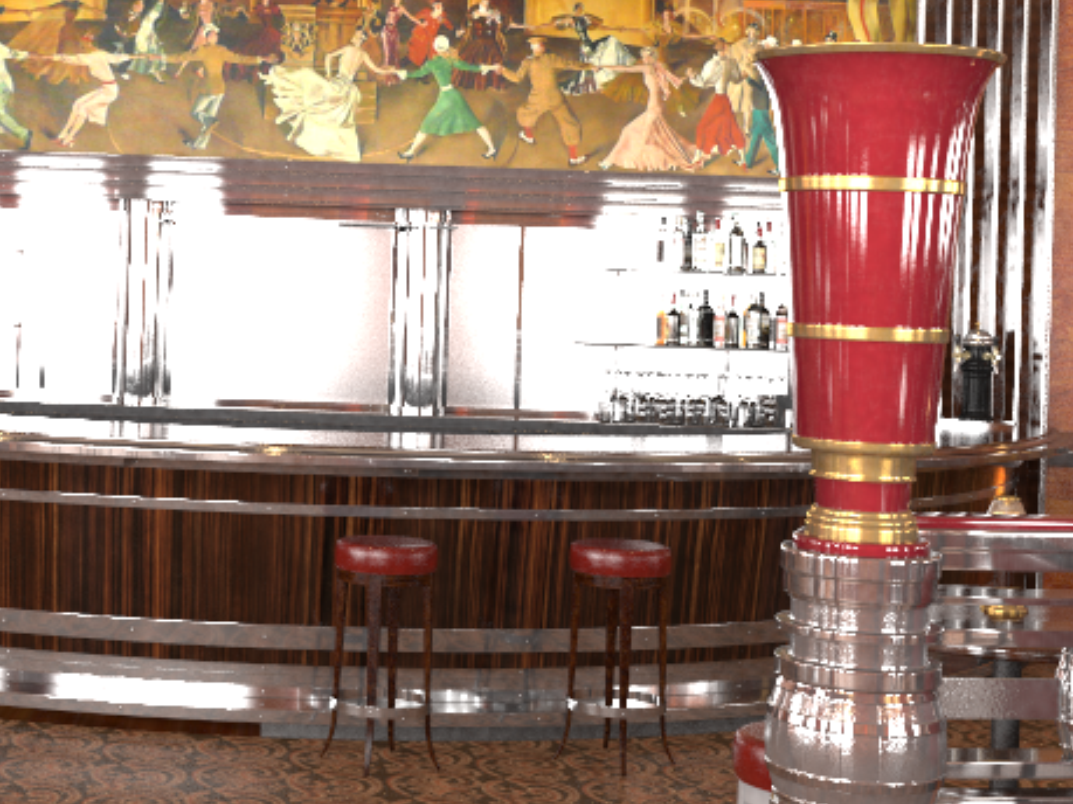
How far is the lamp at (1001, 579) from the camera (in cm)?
461.0
